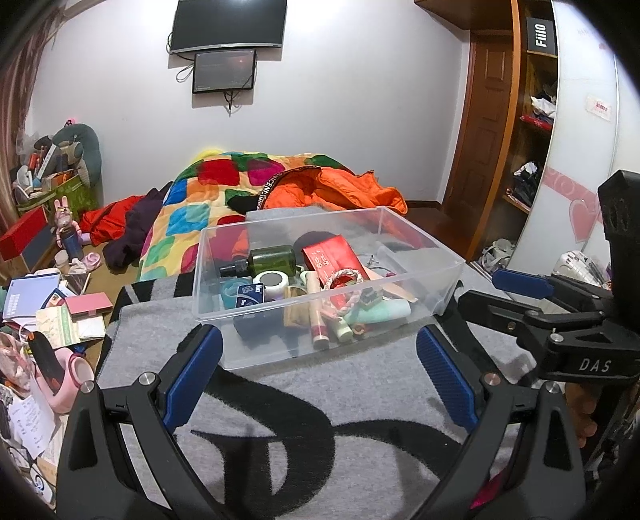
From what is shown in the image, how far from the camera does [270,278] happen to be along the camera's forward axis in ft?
0.90

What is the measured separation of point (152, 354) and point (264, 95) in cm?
169.3

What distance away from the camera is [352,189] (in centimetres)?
56.3

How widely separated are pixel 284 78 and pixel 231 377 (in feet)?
5.78

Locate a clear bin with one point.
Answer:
(424, 276)

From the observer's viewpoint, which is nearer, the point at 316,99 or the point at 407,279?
the point at 407,279

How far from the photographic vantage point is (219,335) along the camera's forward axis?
0.10 meters

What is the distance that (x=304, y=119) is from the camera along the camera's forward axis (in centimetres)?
156.5

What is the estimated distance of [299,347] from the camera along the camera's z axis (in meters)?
0.20

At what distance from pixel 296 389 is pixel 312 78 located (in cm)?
182.3

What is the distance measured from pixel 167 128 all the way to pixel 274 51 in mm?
884

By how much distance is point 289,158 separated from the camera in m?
0.99

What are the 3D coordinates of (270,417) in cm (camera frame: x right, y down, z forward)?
(-3.8, 12.2, 15.7)

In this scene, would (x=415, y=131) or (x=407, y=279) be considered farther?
(x=415, y=131)

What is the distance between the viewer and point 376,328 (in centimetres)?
23.1

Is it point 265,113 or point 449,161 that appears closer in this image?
point 265,113

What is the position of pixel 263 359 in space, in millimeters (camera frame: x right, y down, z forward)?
(-50, 89, 199)

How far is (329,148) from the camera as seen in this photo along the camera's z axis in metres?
1.76
